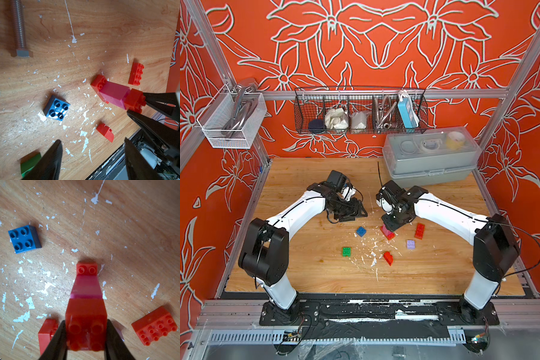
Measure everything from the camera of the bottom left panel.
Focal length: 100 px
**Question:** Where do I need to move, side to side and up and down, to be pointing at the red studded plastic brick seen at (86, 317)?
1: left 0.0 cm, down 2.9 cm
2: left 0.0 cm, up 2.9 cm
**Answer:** 2

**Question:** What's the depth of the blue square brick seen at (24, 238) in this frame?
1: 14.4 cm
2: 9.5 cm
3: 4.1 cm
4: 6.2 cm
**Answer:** 1

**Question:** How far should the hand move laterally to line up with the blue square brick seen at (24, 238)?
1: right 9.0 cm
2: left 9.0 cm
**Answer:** 2

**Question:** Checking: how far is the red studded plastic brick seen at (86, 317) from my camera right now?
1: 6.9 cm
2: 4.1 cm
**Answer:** 1

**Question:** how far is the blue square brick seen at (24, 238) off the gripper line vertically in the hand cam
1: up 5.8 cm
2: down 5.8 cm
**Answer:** 1

